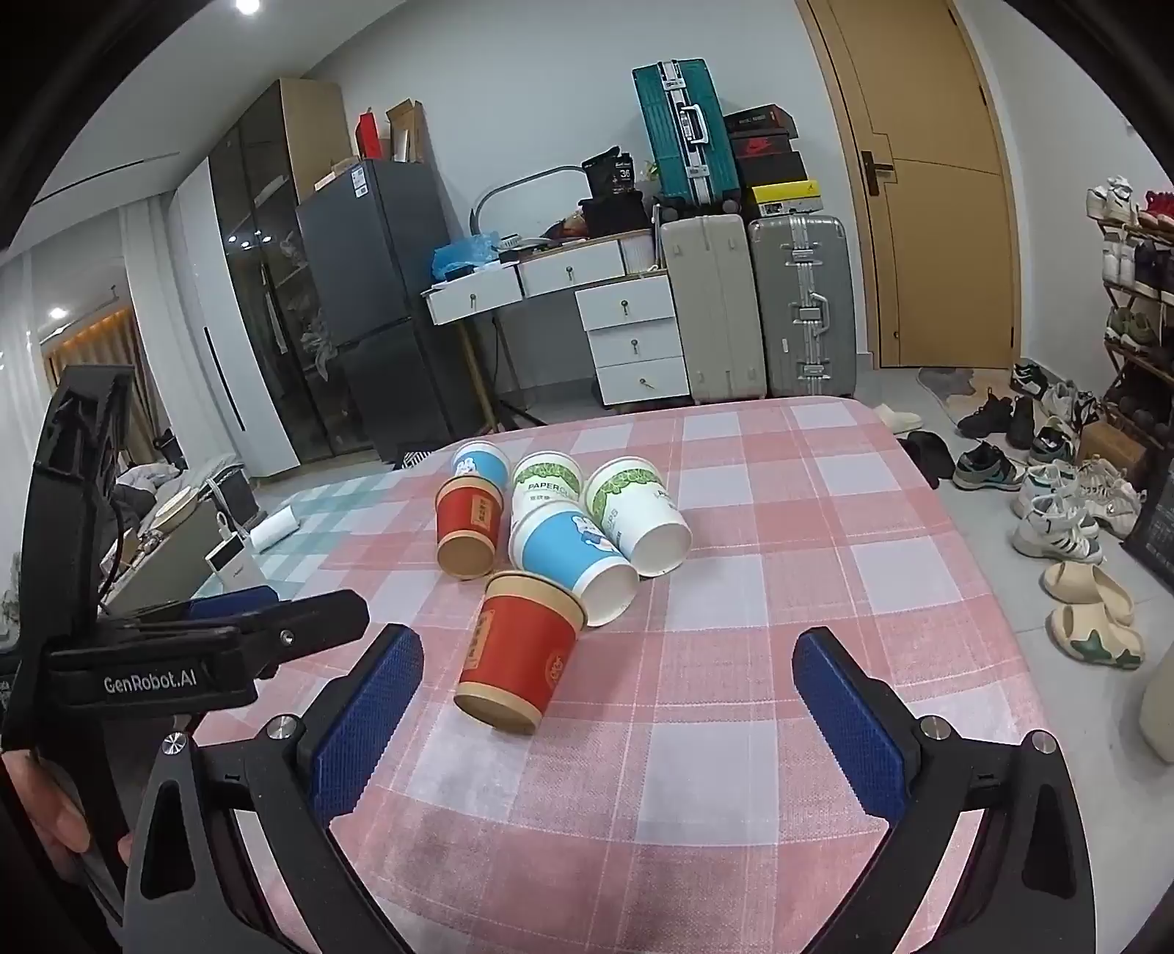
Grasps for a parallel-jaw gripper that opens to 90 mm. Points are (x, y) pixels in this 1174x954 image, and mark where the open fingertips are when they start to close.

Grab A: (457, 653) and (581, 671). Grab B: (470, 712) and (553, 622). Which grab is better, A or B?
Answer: A

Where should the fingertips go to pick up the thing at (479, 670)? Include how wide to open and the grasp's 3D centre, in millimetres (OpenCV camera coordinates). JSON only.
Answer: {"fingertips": [[462, 650], [580, 666]], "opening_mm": 84, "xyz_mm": [-54, 93, 263]}

